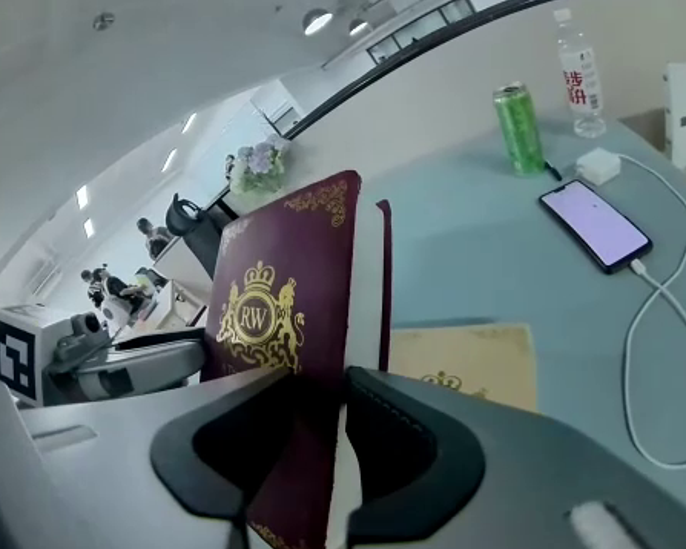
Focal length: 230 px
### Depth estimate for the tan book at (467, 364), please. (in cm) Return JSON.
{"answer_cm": 19}

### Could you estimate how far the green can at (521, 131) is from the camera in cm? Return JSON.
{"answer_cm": 27}

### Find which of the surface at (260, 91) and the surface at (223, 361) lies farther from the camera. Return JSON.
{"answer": "surface at (260, 91)"}

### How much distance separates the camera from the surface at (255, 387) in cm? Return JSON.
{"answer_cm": 8}

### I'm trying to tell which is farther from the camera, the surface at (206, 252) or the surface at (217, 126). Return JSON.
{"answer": "surface at (217, 126)"}

